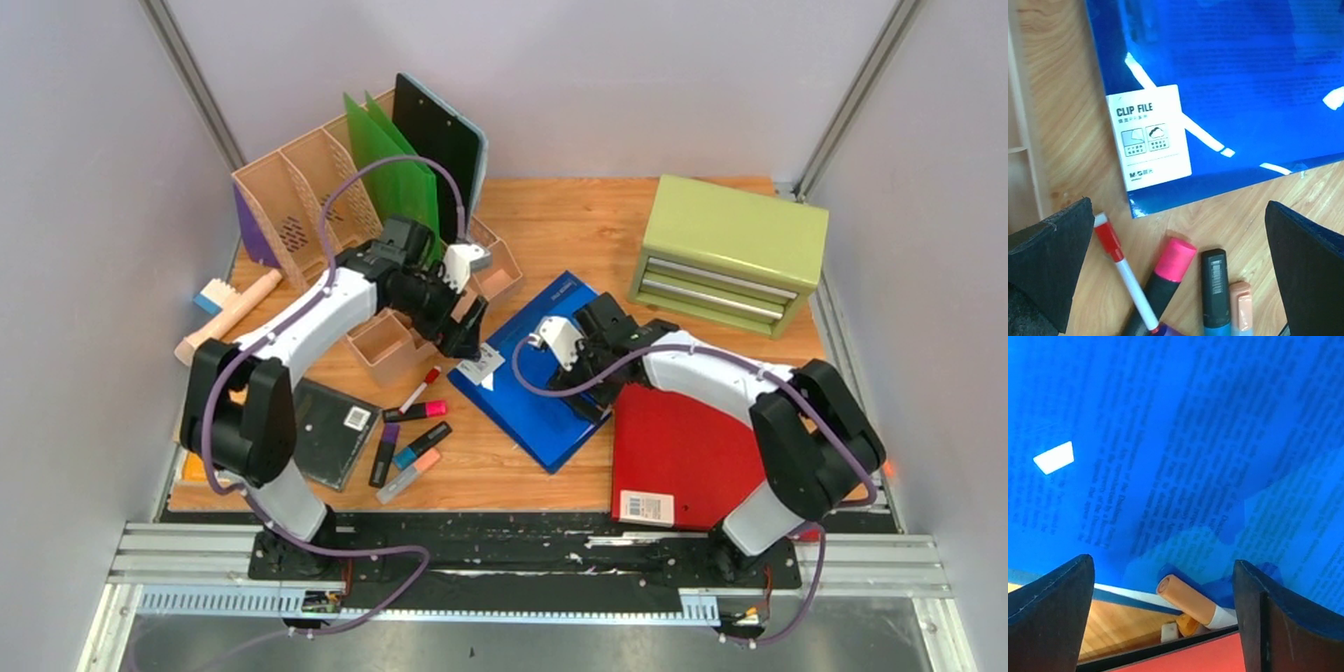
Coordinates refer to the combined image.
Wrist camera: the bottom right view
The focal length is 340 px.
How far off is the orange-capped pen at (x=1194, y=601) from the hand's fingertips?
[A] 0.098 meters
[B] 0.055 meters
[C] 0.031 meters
[C] 0.031 meters

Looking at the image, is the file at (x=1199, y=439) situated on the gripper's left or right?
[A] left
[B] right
[B] right

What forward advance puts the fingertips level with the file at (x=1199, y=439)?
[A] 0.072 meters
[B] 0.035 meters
[B] 0.035 meters

